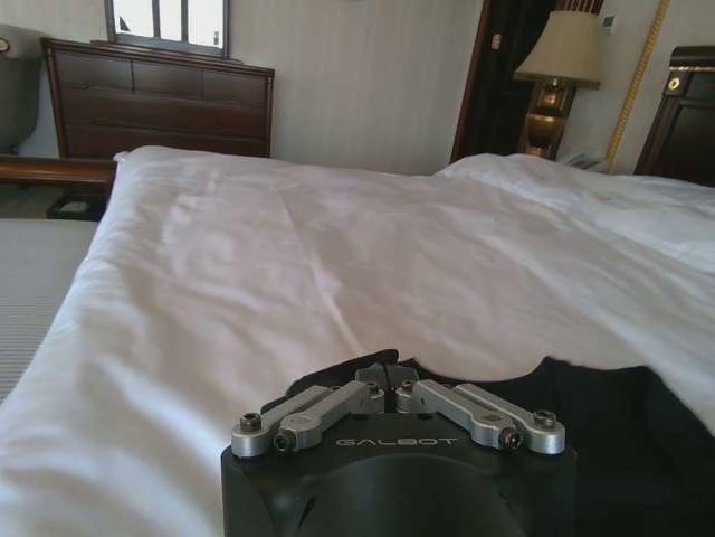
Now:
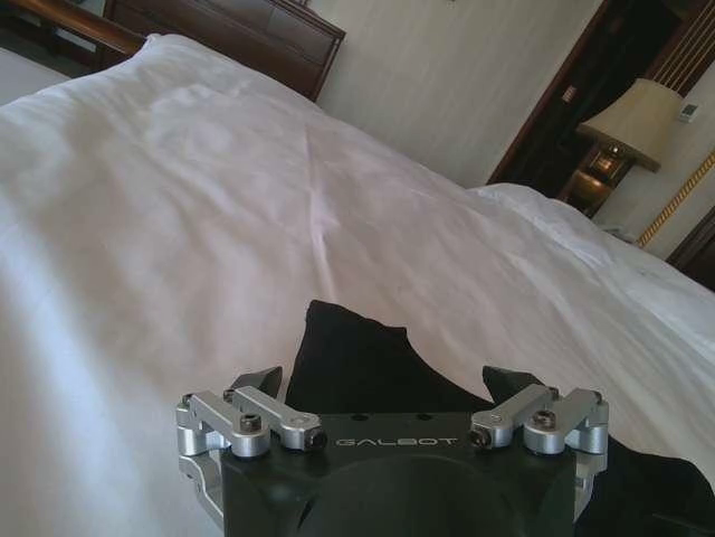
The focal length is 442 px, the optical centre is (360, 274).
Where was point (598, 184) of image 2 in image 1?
[550, 119]
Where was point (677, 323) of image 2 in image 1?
[646, 237]
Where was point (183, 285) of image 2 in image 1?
[262, 383]
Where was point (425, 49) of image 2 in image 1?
[350, 53]
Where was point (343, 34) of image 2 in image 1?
[272, 71]
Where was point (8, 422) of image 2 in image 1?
[220, 501]
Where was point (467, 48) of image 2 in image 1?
[388, 37]
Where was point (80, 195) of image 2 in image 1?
[169, 346]
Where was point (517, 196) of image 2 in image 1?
[480, 166]
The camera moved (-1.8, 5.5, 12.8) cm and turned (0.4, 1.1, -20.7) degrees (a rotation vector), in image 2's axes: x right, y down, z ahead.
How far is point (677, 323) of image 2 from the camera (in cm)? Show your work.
Match in image 1: (646, 237)
Lens distortion: small
Without the rotation = (646, 237) rotated by (-0.4, -1.1, 20.7) degrees = (628, 341)
Disparity in x = 628 − 677 = -49 px
Pixels from centre = 628 − 360 = 268 px
Depth = (focal length × move right − pixels from centre × move ahead) ÷ disparity = (442 × (-1.8) − 268 × 12.8) ÷ (-49) = (-795.6 − 3430.4) ÷ (-49) = -4226 ÷ (-49) = 86.2 cm
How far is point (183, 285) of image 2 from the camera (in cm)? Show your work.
Match in image 1: (262, 383)
Lens distortion: small
Without the rotation = (262, 383) rotated by (-0.4, -1.1, 20.7) degrees = (220, 343)
Disparity in y = 343 − 285 = 58 px
Pixels from centre = 343 − 274 = 69 px
Depth = (focal length × move down − pixels from centre × move ahead) ÷ disparity = (442 × 5.5 − 69 × 12.8) ÷ 58 = (2431 − 883.2) ÷ 58 = 1547.8 ÷ 58 = 26.7 cm
